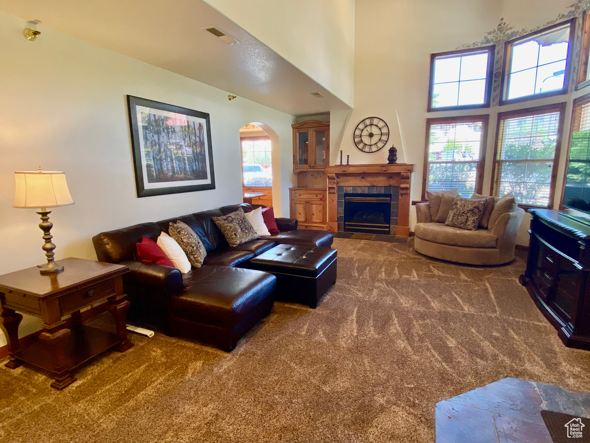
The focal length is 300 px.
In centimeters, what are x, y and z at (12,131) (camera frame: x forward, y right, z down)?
(219, -206, -65)

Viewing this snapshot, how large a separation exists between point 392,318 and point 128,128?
3.17 metres

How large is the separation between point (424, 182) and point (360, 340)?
13.7ft

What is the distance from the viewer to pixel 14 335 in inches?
83.9

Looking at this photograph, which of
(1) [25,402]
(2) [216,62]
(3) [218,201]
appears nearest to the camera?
(1) [25,402]

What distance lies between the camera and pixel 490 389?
1.86m

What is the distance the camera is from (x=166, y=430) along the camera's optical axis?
1.60 m

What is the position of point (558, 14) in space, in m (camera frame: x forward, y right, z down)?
(4.16, 3.65, -2.86)

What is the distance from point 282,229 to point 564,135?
4.17 m

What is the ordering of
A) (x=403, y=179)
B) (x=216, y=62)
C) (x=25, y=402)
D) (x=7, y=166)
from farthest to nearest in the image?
(x=403, y=179) → (x=216, y=62) → (x=7, y=166) → (x=25, y=402)

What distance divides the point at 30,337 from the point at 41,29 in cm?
240

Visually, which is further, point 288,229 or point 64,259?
point 288,229

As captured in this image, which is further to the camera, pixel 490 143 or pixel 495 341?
pixel 490 143

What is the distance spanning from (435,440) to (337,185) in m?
5.04

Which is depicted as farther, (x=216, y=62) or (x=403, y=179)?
(x=403, y=179)

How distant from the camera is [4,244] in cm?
221

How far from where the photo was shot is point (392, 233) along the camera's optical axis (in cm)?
601

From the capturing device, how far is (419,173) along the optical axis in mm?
5715

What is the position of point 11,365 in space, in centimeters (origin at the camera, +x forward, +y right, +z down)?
(212, -200, 102)

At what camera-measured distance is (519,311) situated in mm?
2836

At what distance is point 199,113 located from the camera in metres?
3.94

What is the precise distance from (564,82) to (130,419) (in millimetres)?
6035

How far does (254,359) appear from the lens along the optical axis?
7.16 ft
